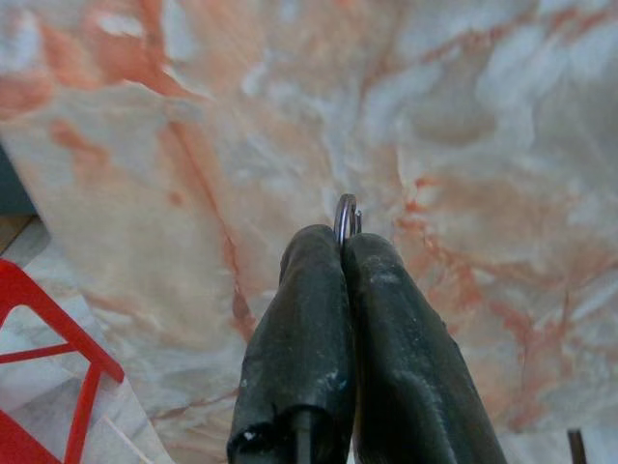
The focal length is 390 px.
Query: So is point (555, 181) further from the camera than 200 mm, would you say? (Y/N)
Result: Y
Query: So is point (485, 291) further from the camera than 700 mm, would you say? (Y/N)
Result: N
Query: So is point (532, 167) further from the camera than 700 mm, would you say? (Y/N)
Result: N
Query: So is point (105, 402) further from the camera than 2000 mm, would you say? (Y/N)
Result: N
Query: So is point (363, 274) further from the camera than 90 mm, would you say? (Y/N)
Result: N
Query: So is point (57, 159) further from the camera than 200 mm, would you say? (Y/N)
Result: Y
